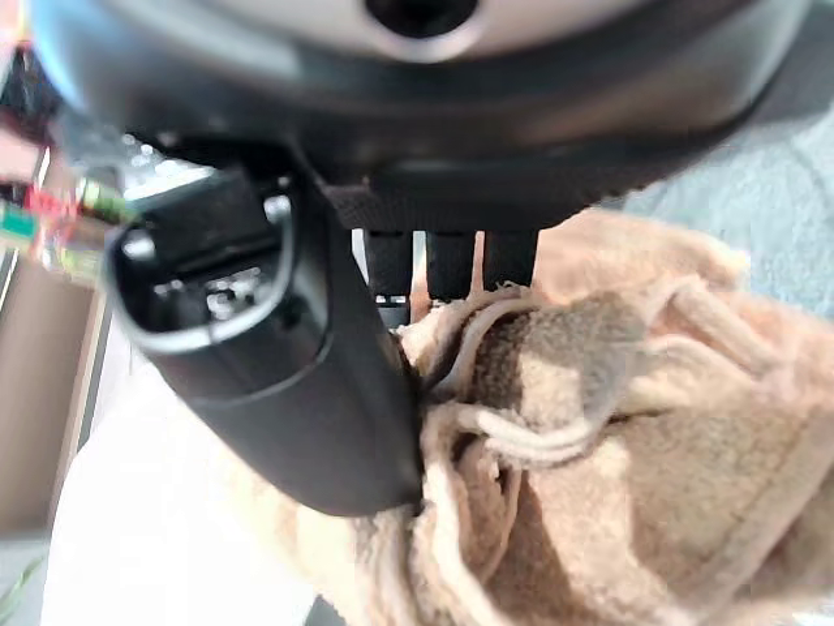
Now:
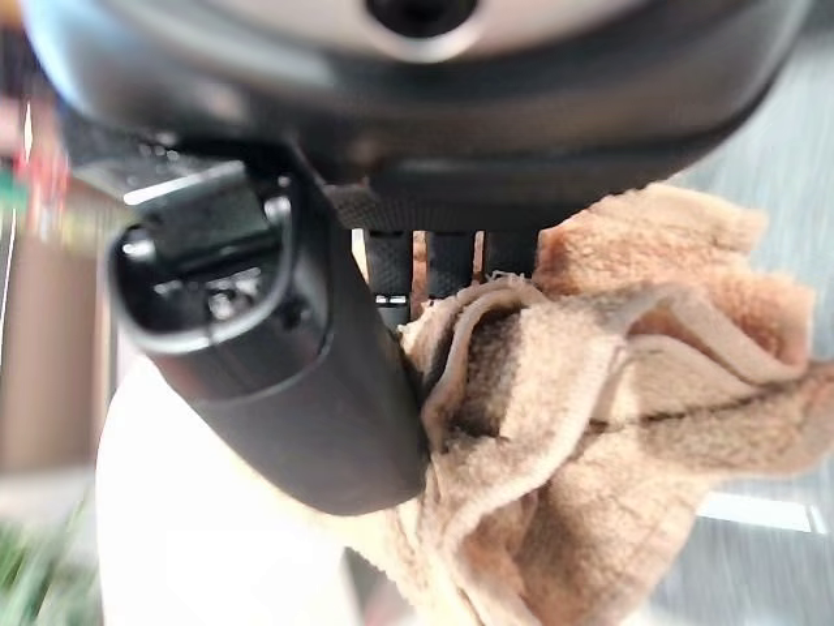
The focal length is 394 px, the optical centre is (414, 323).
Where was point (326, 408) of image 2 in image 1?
on the gripper
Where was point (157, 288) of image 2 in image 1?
on the gripper
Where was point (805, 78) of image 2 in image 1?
hidden
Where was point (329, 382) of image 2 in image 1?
on the gripper
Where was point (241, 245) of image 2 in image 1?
on the gripper
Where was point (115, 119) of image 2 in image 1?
on the gripper
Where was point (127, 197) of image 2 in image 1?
on the gripper
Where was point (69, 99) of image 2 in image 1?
on the gripper
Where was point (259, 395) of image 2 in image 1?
on the gripper
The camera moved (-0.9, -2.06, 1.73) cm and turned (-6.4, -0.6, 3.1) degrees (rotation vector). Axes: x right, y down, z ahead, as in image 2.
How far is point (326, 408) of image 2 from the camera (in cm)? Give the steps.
Same point in image 1: it moves with the camera, so can't triangulate
Depth ≈ 7.6 cm
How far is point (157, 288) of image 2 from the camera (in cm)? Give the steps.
Same point in image 1: it moves with the camera, so can't triangulate
Depth ≈ 6.4 cm
